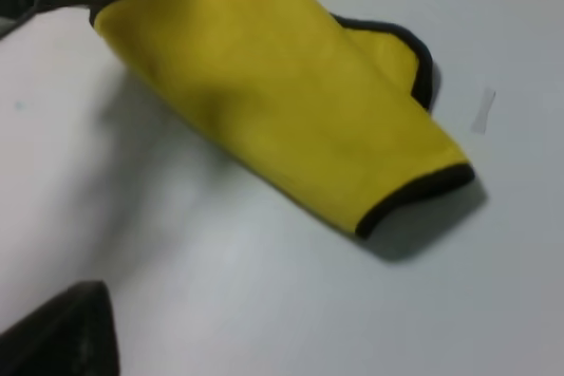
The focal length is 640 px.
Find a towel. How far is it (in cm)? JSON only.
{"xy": [285, 106], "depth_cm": 44.6}
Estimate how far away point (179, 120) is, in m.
0.489
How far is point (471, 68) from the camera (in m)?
0.481
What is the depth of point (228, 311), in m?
0.401
